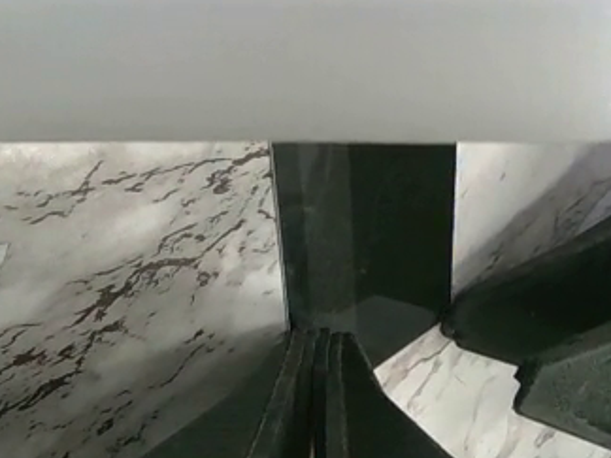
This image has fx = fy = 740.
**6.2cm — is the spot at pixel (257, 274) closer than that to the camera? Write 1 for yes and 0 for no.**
0

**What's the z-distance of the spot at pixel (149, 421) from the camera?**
13.2cm.

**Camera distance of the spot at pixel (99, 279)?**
11.6cm.

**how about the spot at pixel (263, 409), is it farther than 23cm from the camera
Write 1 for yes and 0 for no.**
0

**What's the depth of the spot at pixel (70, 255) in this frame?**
11.1cm.

